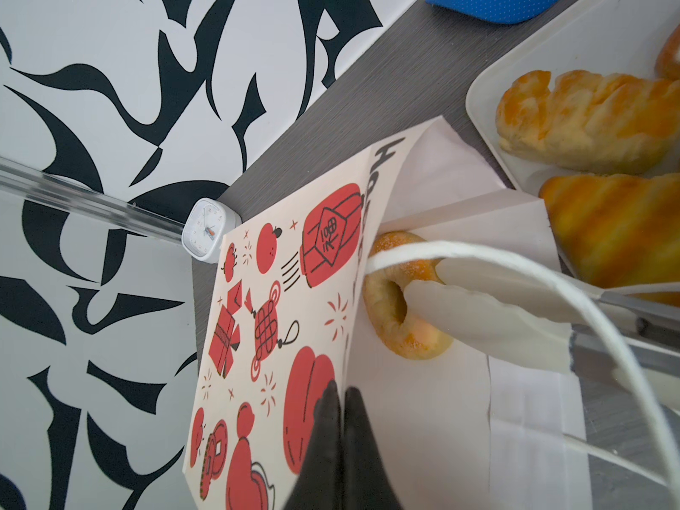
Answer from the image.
Pick the farther one: the surface at (298,230) or the surface at (235,253).
The surface at (235,253)
how far is the surface at (246,385) from the surface at (12,395) in real life
(Unit: centimeters)
Approximately 38.7 centimeters
Out of the surface at (12,395) and the surface at (67,134), which one is the farther away?
The surface at (67,134)
How much distance separates the camera from the surface at (246,385)? (Unit: centimeters)
Approximately 16.4 centimeters
Give the 3D distance separating the surface at (571,68) and the surface at (626,457). (Unit: centimeters)
Approximately 28.3 centimeters
How much is the distance from the surface at (235,253) to the surface at (67,134)? (Unit: centimeters)
Approximately 41.6 centimeters
How much distance separates the camera from the surface at (571,68)? (Unit: centimeters)
Approximately 24.8 centimeters
